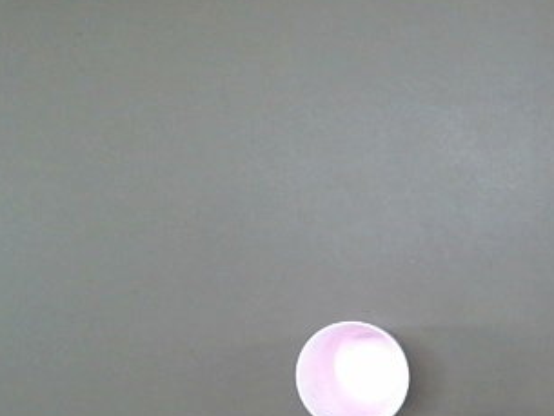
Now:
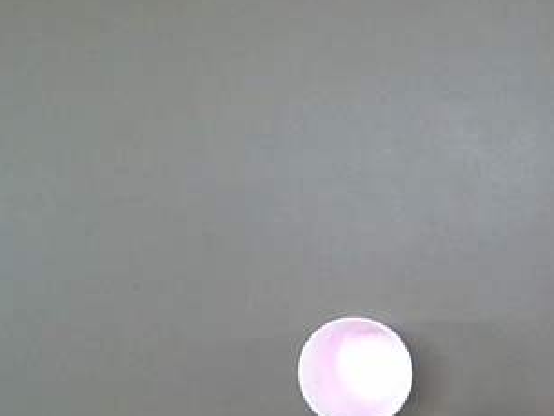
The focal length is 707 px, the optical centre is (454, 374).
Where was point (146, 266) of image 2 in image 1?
[145, 271]
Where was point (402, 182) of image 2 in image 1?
[398, 188]
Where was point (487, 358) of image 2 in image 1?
[484, 362]
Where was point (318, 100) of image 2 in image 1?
[315, 107]
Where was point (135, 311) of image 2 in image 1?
[134, 316]
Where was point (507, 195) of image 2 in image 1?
[503, 200]
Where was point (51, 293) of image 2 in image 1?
[51, 299]
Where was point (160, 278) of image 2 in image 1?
[159, 284]
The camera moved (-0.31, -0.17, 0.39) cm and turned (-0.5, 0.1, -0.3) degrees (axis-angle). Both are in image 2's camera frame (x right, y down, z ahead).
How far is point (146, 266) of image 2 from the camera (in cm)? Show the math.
Same point in image 1: (145, 271)
Lens distortion: small
With the camera's turn undone = (145, 271) rotated by (0.5, -0.1, 0.3) degrees = (144, 263)
Disparity in y = 263 - 266 = -3 px, too small to triangulate
Depth ≈ 54.6 cm
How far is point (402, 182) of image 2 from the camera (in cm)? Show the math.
Same point in image 1: (398, 188)
Lens distortion: small
With the camera's turn undone = (398, 188) rotated by (0.5, -0.1, 0.3) degrees = (398, 181)
Disparity in x = 398 - 402 = -4 px, too small to triangulate
Depth ≈ 53.4 cm
